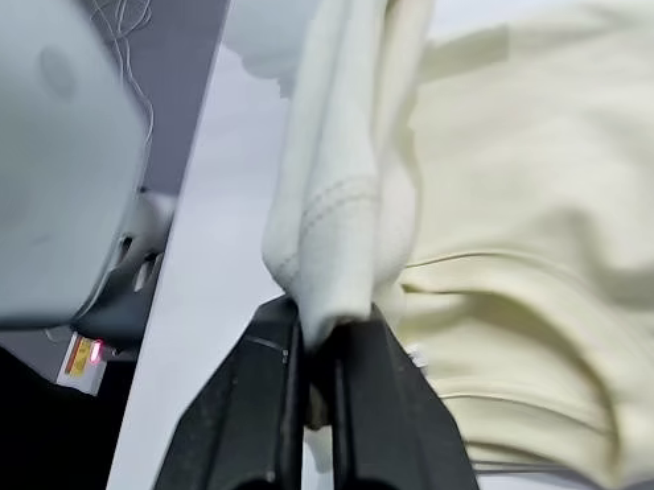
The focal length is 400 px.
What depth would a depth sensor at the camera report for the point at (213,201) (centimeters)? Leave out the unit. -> 23.6
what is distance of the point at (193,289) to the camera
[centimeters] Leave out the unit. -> 21.3
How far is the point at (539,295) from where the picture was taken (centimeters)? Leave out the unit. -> 15.0
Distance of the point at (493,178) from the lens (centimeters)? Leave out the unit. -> 18.4
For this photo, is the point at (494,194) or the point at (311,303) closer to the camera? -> point at (311,303)
